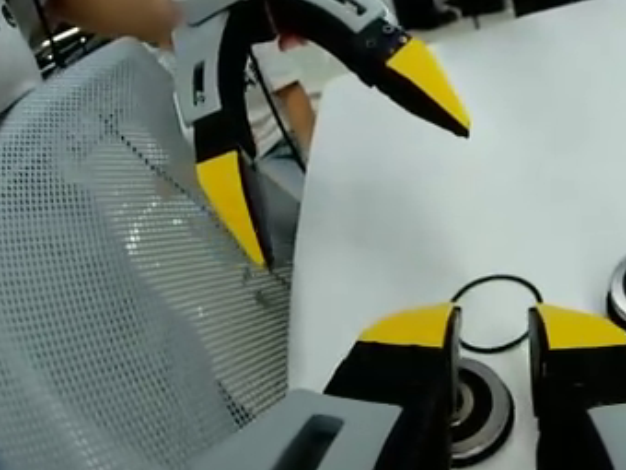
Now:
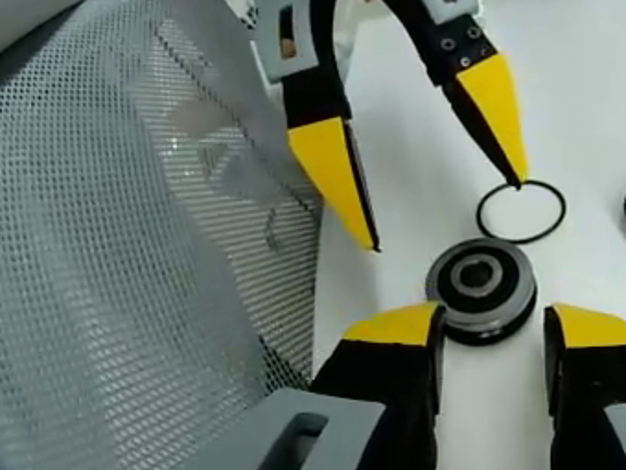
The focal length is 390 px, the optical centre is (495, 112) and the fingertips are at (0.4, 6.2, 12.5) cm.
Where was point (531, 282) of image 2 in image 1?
[505, 401]
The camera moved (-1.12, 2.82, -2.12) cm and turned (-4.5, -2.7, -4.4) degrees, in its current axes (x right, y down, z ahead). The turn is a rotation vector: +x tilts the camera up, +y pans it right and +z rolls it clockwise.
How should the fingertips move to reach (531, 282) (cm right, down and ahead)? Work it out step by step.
In image 1: (505, 401)
Lens distortion: too large to triangulate
Depth by eye ≈ 13.3 cm
Right of the camera ≈ 1.3 cm
Down from the camera ≈ 6.2 cm
Offset = (right, down, depth) − fingertips = (1.3, 6.2, 13.3) − (0.4, 6.2, 12.5) = (0.9, 0.0, 0.8) cm
Between the fingers? maybe
